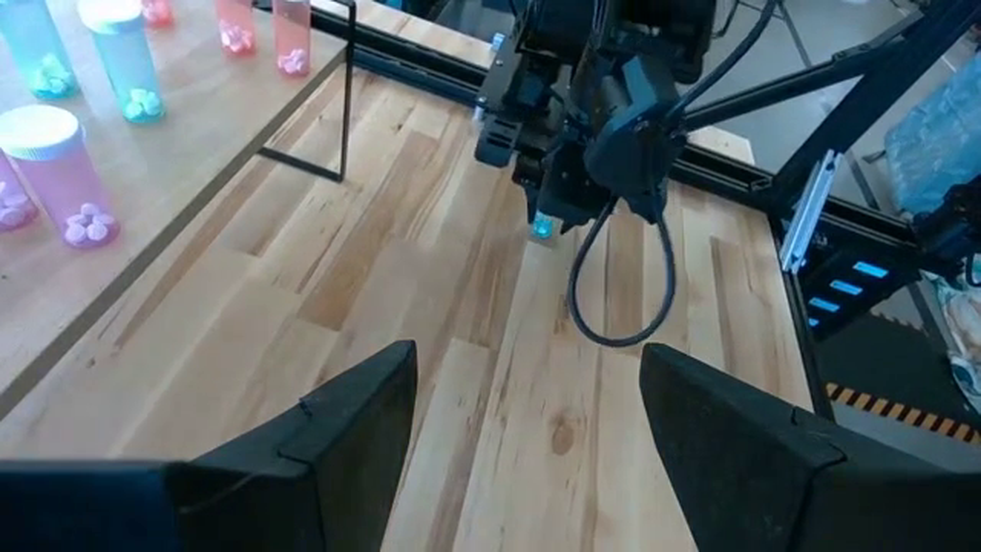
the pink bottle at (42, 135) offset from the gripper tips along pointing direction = 102 mm
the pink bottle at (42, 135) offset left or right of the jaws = 187 mm to the left
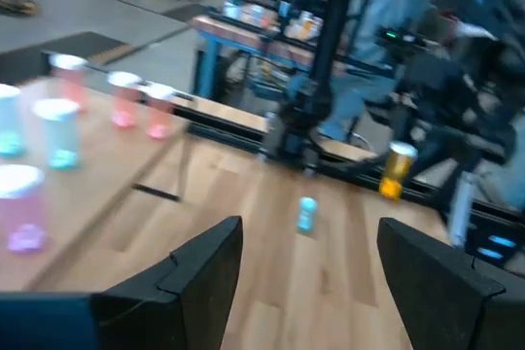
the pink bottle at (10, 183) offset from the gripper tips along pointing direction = 82 mm
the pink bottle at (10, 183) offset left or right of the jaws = 182 mm to the left
